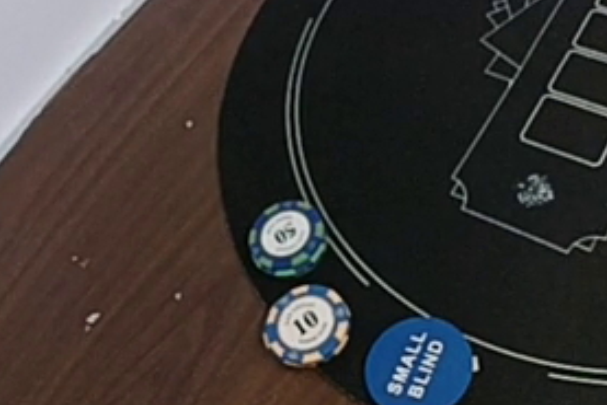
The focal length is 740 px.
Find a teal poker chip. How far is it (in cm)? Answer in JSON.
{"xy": [288, 239], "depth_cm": 37.3}
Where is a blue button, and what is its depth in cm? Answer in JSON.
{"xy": [419, 373], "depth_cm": 31.5}
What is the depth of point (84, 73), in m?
0.54
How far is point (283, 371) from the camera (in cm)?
34.7
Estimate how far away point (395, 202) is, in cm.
37.4
